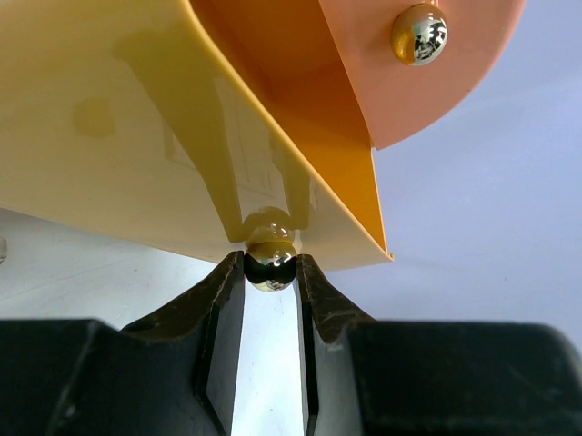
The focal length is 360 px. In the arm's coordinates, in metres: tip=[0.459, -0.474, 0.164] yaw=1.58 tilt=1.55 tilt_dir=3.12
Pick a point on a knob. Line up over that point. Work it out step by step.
Knob: at (270, 262)
Going straight down, the gripper lands at: (48, 308)
Gap right in the image ≈ -0.007 m, after correcting for the viewing angle (in raw pixels, the point is right of the landing spot)
Gap up in the image ≈ -0.005 m, after correcting for the viewing angle (in raw pixels, the point is above the landing spot)
Image right, in the arm's axes = (cos(yaw), sin(yaw)) = (cos(1.58), sin(1.58)) = (-0.009, 1.000)
Image up, in the arm's axes = (-sin(yaw), cos(yaw)) = (-1.000, -0.009)
Move = gap right * image right + gap up * image up = -0.007 * (-0.009, 1.000) + (-0.005) * (-1.000, -0.009) = (0.005, -0.007) m
Target = tip + move = (0.459, -0.474) + (0.005, -0.007) = (0.464, -0.481) m
Distance to move = sqrt(0.005^2 + (-0.007)^2) = 0.009 m
Lined up before moving (within 0.02 m)? 0.009 < 0.02, so yes
